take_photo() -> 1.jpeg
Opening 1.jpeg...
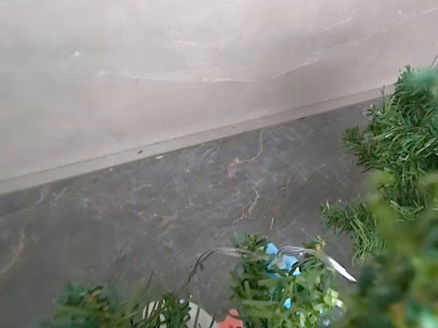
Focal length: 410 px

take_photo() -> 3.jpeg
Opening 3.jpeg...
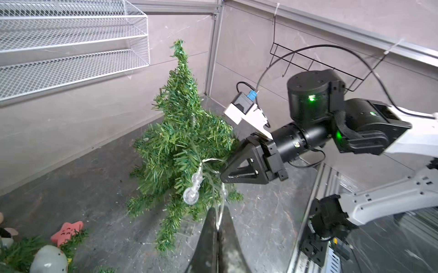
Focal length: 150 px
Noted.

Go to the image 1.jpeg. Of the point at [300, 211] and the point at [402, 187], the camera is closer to the point at [402, 187].
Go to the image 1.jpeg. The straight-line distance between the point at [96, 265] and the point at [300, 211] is 26.3 cm.
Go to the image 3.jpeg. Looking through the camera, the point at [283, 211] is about 53.5 cm away.
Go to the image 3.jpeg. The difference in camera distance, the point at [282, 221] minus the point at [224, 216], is 42.3 cm.
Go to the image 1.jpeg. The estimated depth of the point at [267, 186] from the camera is 58.5 cm.
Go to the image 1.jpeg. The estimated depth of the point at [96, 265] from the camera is 49.2 cm.
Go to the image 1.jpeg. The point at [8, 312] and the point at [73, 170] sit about 18.3 cm from each other.
